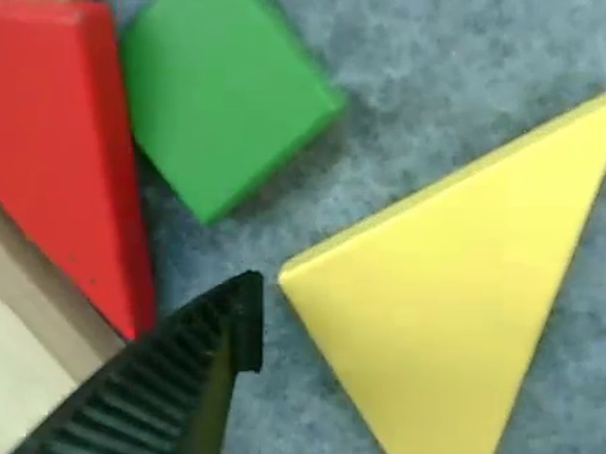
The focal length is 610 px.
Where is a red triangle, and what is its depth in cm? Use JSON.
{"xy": [10, 76], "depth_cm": 10.6}
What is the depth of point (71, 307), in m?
0.131
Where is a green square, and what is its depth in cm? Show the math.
Pixel: (227, 93)
Edges: (145, 9), (281, 163)
Size in pixels = √((281 - 145)² + (163 - 9)²) = 205 px
Real size ≈ 3.5 cm
Depth = focal length · real size / size in pixels = 610 · 3.5 / 205 = 10.4 cm
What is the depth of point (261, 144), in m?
0.106
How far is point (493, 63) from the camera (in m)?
0.105
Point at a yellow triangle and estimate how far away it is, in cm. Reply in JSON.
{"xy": [424, 303], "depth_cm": 10.9}
